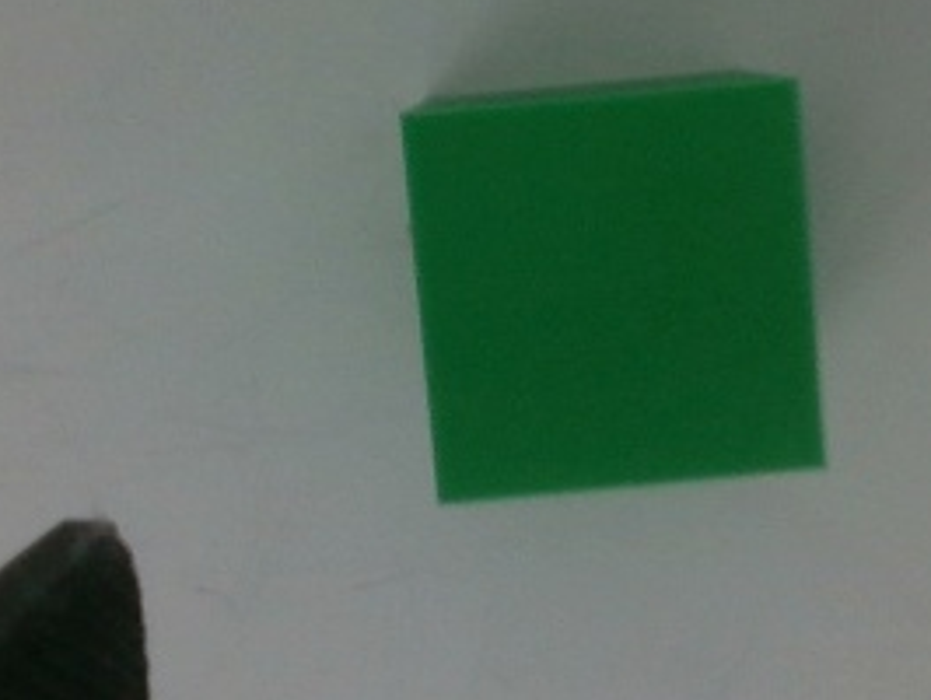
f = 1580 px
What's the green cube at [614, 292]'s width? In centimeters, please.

Maybe 4.9 cm.

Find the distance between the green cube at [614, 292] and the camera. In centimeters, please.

19.6 cm, roughly.

